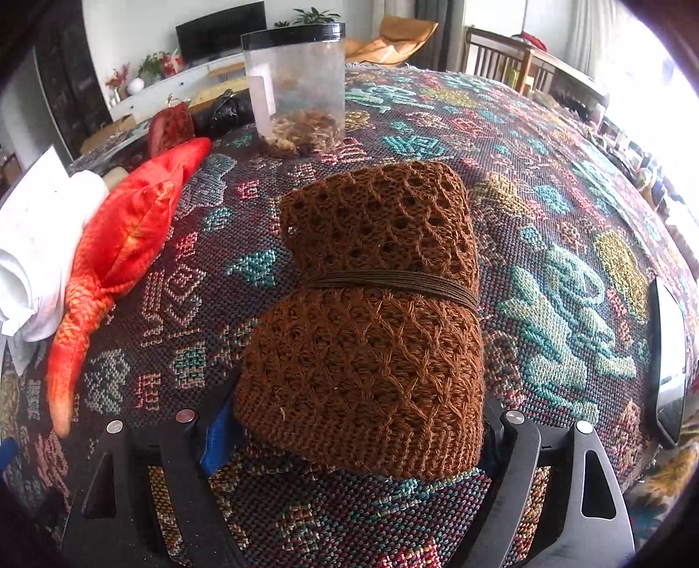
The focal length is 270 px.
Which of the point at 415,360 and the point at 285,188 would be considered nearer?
the point at 415,360

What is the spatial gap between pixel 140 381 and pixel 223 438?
0.083m

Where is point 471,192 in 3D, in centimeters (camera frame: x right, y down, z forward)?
(9.6, -7.5, 18.3)

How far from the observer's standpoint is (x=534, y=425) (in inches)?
2.46

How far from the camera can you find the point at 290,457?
0.096 metres

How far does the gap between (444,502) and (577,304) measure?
14.2 cm

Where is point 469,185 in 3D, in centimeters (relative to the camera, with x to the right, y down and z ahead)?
(9.8, -8.3, 18.7)

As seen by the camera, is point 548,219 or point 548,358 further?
point 548,219

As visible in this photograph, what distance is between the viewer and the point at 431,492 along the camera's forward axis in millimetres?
86

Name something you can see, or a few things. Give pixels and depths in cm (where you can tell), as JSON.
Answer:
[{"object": "patterned woven cloth", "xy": [546, 245], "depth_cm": 15.3}, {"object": "orange-red plush fish", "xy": [118, 254], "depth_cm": 10.7}, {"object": "dark cord", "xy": [393, 282]}, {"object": "black lid", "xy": [294, 35]}]

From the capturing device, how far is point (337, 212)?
0.086 metres

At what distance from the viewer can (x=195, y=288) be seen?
14.1cm

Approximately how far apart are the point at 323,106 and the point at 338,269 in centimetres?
17.3

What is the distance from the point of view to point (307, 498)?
86 millimetres

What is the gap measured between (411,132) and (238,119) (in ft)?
0.631

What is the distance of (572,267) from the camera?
143 mm

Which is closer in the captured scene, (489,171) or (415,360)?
(415,360)

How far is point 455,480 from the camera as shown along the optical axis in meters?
0.087
